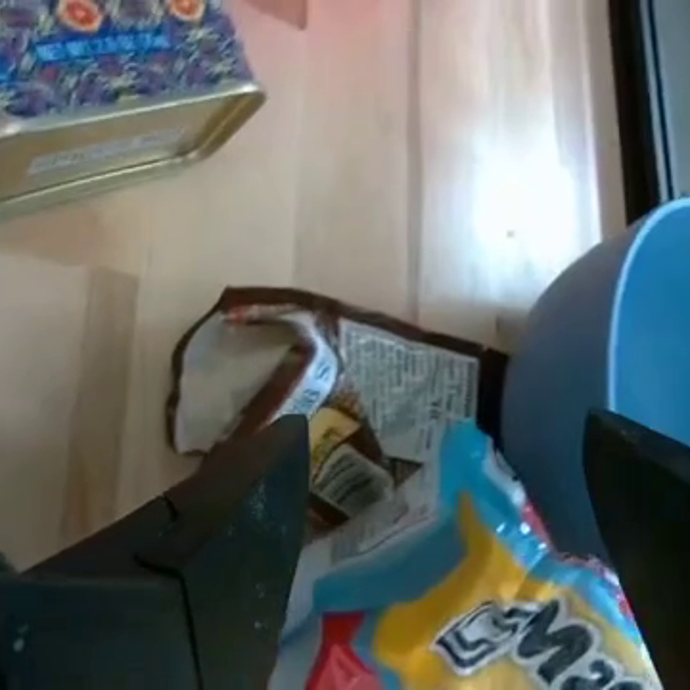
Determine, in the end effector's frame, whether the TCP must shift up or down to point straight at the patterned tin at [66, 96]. up
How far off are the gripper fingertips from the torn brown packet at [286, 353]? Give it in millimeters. 53 millimeters
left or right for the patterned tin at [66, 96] left
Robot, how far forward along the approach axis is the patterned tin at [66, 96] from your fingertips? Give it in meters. 0.027 meters
